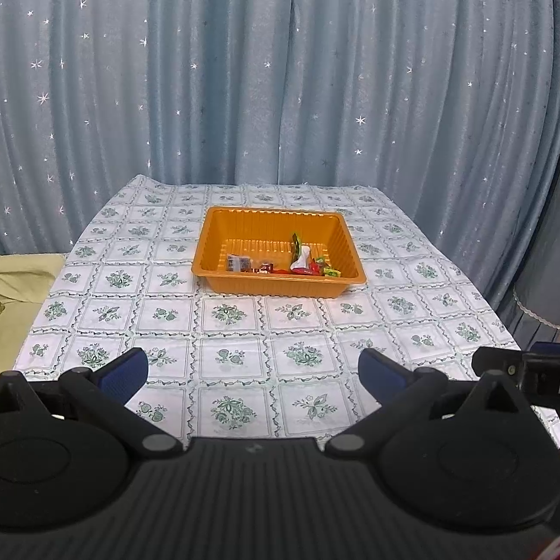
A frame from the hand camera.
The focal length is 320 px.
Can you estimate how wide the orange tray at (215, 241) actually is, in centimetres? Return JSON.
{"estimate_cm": 27.6}

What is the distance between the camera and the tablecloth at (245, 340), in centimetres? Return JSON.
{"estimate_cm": 45.9}

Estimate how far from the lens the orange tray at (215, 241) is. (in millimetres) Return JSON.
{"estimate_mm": 602}

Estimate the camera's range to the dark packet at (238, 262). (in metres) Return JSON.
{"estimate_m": 0.569}

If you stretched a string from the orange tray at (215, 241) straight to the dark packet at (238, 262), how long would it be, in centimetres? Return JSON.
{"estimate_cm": 6.9}

